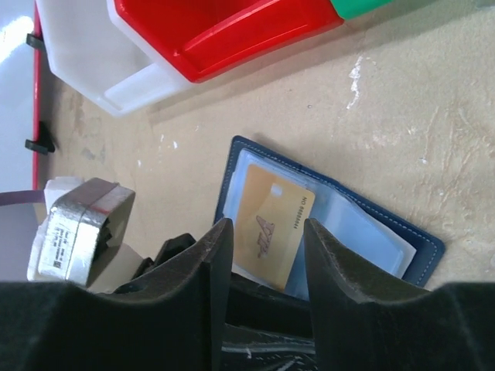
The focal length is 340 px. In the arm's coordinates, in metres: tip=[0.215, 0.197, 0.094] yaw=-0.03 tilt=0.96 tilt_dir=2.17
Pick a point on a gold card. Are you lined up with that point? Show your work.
Gold card: pixel (275, 206)
Where the gripper would land if lowered straight down: (349, 199)
Error right in the image ≈ -0.052 m
Error up in the image ≈ -0.011 m
Image right, in the arm's axes = (cos(yaw), sin(yaw)) = (cos(-0.03), sin(-0.03)) = (1.000, -0.030)
Image up, in the arm's axes = (-sin(yaw), cos(yaw)) = (0.030, 1.000)
Move = error right × image right + error up × image up = -0.052 × (1.000, -0.030) + (-0.011) × (0.030, 1.000) = (-0.052, -0.009) m
Goal = tip + move = (0.215, 0.197) + (-0.052, -0.009) = (0.163, 0.188) m
Length of the move = √((-0.052)² + (-0.009)²) = 0.053 m
Lined up (within 0.02 m)? 0.053 ≥ 0.02, so no
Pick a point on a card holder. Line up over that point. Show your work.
Card holder: pixel (375, 233)
Where the gripper would land if lowered straight down: (349, 199)
Error right in the image ≈ 0.018 m
Error up in the image ≈ -0.018 m
Image right, in the arm's axes = (cos(yaw), sin(yaw)) = (cos(-0.03), sin(-0.03)) = (1.000, -0.030)
Image up, in the arm's axes = (-sin(yaw), cos(yaw)) = (0.030, 1.000)
Move = error right × image right + error up × image up = 0.018 × (1.000, -0.030) + (-0.018) × (0.030, 1.000) = (0.017, -0.019) m
Goal = tip + move = (0.215, 0.197) + (0.017, -0.019) = (0.232, 0.178) m
Length of the move = √(0.017² + (-0.019)²) = 0.025 m
Lined up before moving (within 0.02 m)? 0.025 ≥ 0.02, so no
